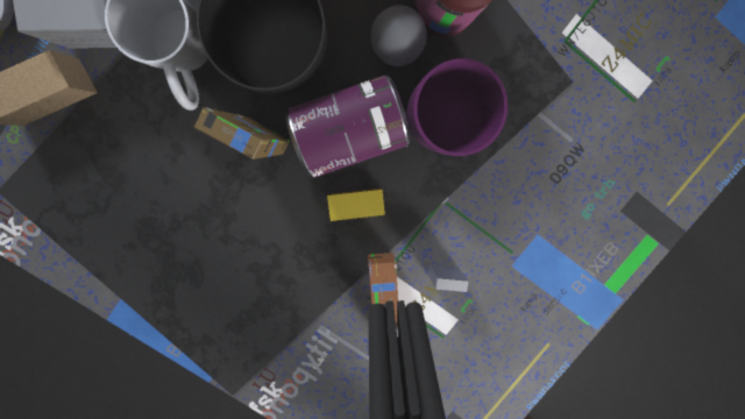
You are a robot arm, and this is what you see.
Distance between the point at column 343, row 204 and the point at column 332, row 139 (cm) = 9.3 centimeters
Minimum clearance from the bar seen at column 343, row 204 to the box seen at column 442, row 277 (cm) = 8.4 centimeters
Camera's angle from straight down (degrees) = 10°
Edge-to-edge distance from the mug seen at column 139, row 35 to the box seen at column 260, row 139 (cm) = 4.0 centimeters
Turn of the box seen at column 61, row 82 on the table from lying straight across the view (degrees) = 23°
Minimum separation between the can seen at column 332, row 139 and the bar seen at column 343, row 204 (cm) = 2.9 centimeters
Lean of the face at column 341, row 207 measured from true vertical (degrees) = 90°
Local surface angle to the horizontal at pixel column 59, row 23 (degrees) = 2°
